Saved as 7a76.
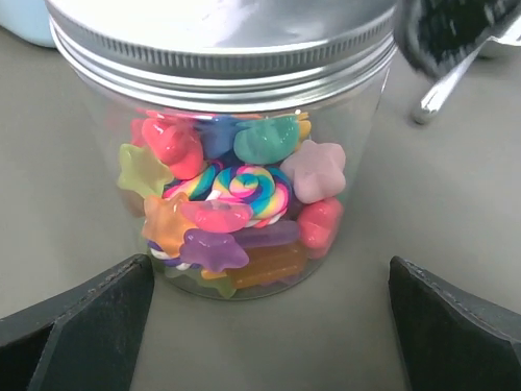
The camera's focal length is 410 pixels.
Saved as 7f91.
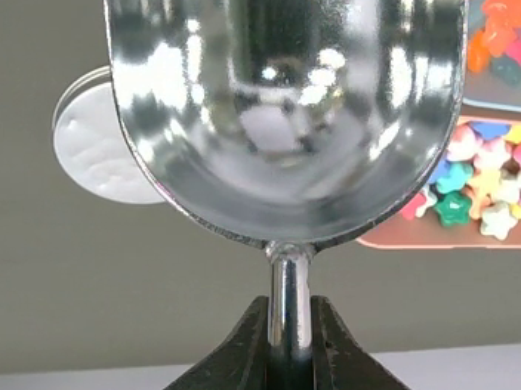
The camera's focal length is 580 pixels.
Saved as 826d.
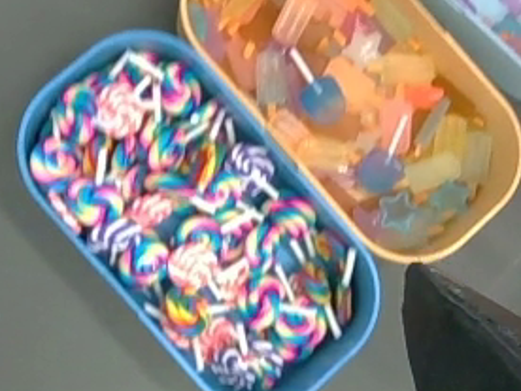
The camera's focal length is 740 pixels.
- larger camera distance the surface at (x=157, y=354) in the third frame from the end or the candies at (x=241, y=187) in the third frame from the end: the surface at (x=157, y=354) in the third frame from the end
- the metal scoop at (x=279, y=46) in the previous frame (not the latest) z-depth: 10.0 cm
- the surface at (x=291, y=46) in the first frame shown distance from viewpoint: 7.6 cm
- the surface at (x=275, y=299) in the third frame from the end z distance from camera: 14.4 cm
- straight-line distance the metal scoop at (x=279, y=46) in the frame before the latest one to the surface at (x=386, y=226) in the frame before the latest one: 25.9 cm
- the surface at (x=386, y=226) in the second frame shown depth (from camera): 34.4 cm
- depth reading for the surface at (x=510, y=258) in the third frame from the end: 15.2 cm
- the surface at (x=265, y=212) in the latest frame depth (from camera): 37.6 cm
